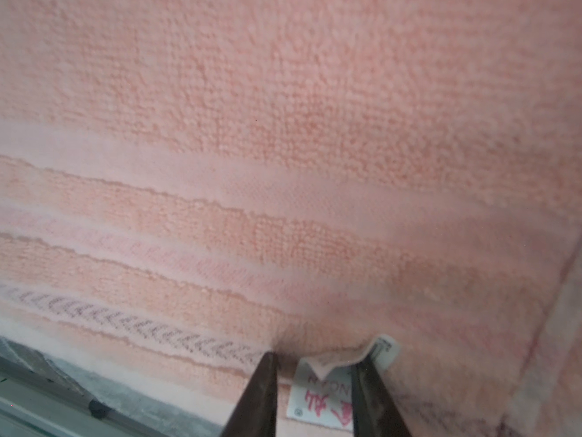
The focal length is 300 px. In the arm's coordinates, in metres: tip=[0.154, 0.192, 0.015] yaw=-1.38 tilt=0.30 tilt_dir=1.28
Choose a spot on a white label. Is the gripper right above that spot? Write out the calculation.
White label: pixel (321, 388)
Going straight down, the gripper lands at: (312, 368)
Error right in the image ≈ 0.003 m
Error up in the image ≈ -0.004 m
Image right, in the arm's axes = (cos(yaw), sin(yaw)) = (cos(-1.38), sin(-1.38)) = (0.190, -0.982)
Image up, in the arm's axes = (-sin(yaw), cos(yaw)) = (0.982, 0.190)
Move = error right × image right + error up × image up = 0.003 × (0.190, -0.982) + (-0.004) × (0.982, 0.190) = (-0.003, -0.004) m
New position = tip + move = (0.154, 0.192) + (-0.003, -0.004) = (0.151, 0.188) m
Length of the move = √((-0.003)² + (-0.004)²) = 0.005 m
Lined up (within 0.02 m)? 0.005 < 0.02, so yes
